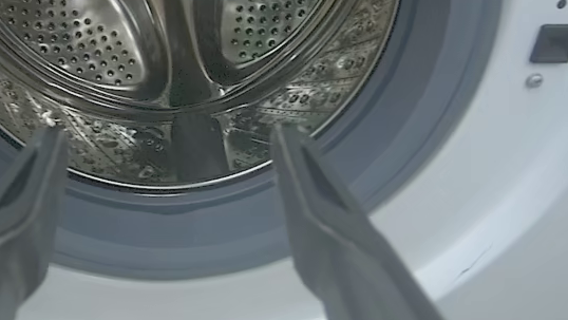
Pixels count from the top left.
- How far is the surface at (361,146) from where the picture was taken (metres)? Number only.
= 0.355
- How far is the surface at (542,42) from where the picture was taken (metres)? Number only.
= 0.310
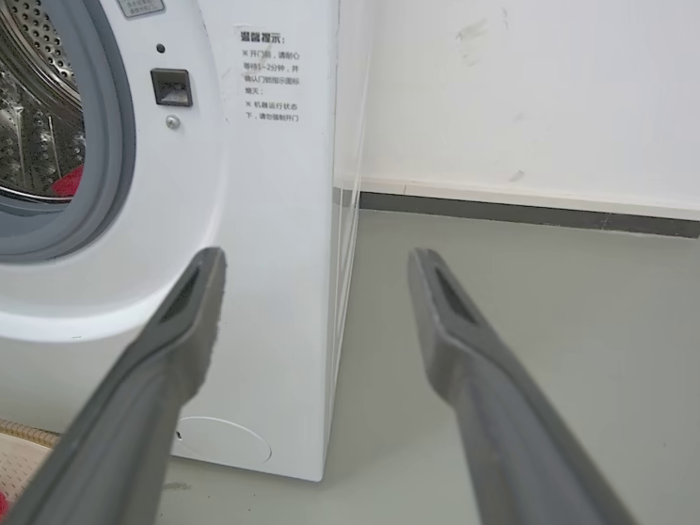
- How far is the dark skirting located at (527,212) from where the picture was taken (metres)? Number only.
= 0.964
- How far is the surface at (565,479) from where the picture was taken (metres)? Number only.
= 0.066
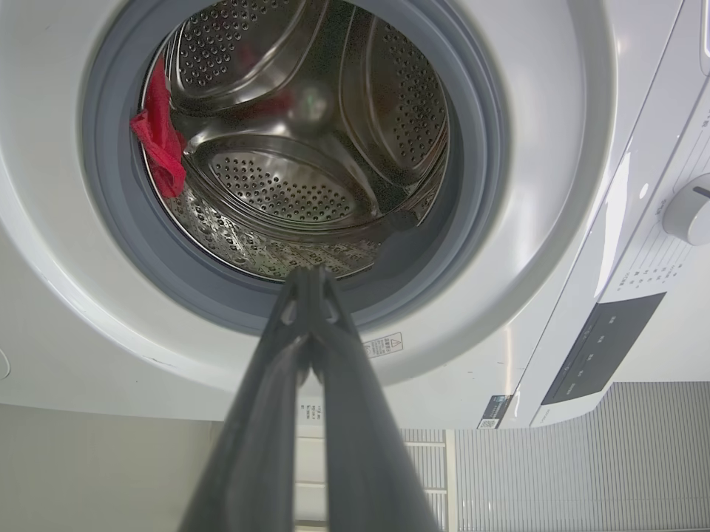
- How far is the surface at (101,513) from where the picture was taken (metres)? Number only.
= 0.756
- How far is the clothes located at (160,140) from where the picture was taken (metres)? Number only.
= 0.345
